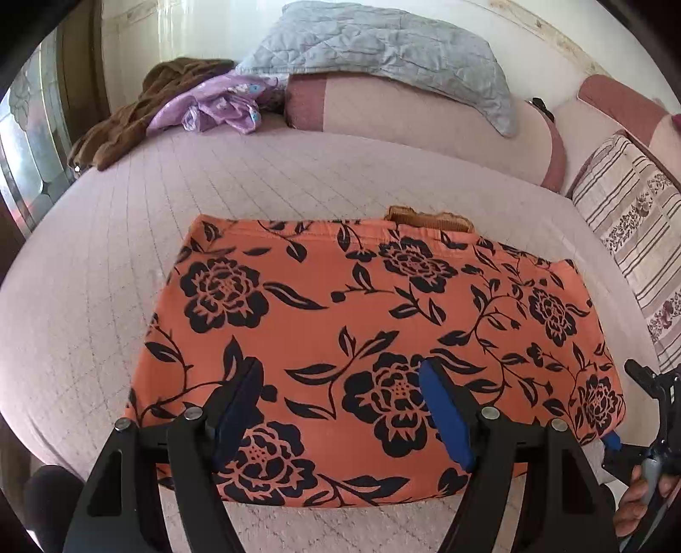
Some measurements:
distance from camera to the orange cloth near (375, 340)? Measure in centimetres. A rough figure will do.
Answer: roughly 18 cm
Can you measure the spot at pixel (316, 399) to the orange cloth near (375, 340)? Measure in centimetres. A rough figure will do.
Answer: roughly 6 cm
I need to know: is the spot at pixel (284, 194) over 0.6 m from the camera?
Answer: no
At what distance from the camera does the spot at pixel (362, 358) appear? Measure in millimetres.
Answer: roughly 174 mm
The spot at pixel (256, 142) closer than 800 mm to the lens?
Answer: yes
